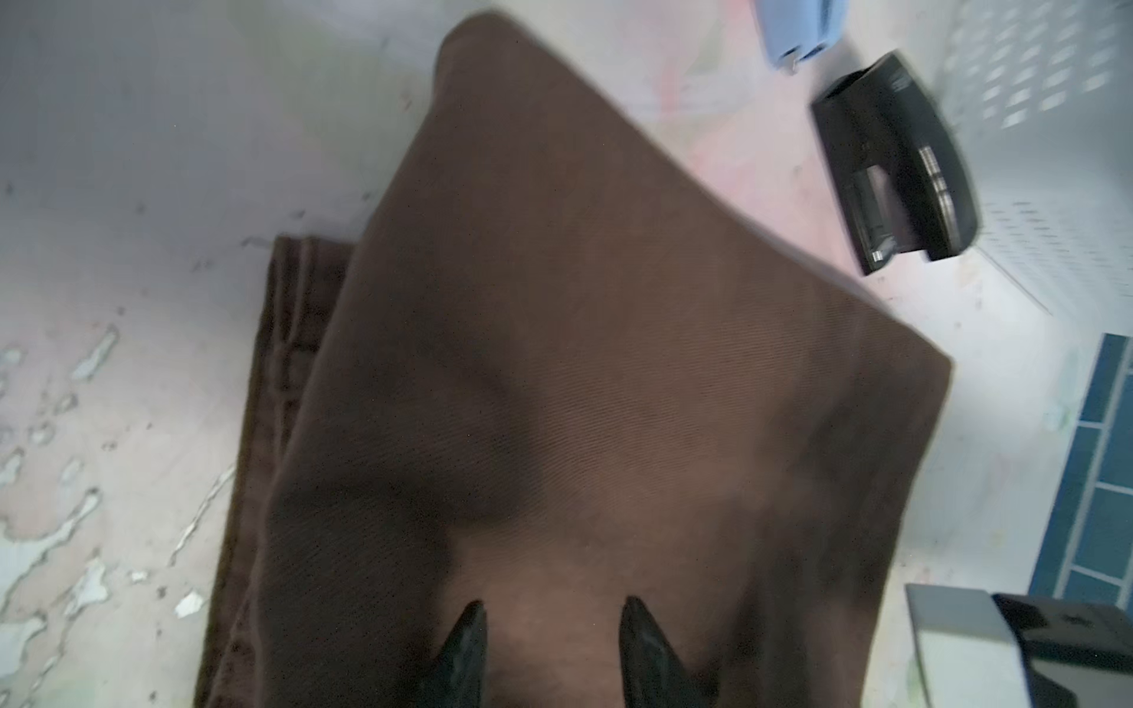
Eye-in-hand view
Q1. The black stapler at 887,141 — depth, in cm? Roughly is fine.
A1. 19 centimeters

